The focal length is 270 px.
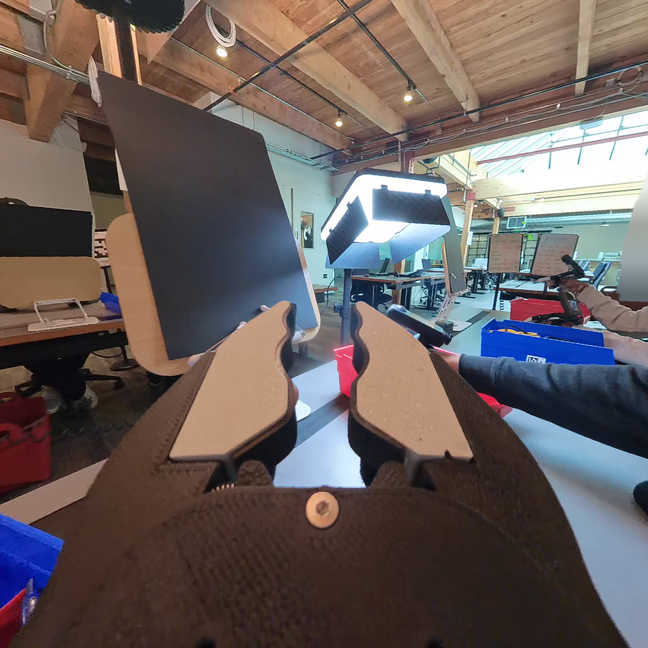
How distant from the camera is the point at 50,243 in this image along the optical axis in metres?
1.127

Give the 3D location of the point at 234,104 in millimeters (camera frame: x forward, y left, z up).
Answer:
(4372, 1446, 3536)

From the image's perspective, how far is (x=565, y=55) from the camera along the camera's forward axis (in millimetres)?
3274

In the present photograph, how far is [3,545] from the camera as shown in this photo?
0.212 m

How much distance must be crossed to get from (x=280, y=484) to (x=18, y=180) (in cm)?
703.9

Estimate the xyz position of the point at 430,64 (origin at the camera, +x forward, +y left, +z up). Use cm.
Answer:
(347.3, -136.0, 331.7)

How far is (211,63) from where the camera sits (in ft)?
11.540

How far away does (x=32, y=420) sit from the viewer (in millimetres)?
1423

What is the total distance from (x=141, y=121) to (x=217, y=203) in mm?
151

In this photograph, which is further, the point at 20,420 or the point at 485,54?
the point at 485,54

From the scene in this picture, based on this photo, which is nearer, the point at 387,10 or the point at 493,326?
the point at 493,326

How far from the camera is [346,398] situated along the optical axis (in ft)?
1.986

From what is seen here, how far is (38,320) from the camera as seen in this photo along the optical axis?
4.176 ft

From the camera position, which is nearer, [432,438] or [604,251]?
[432,438]

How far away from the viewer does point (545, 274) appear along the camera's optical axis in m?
2.157

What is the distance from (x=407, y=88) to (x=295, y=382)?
16.663ft

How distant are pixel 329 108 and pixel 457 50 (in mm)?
2025
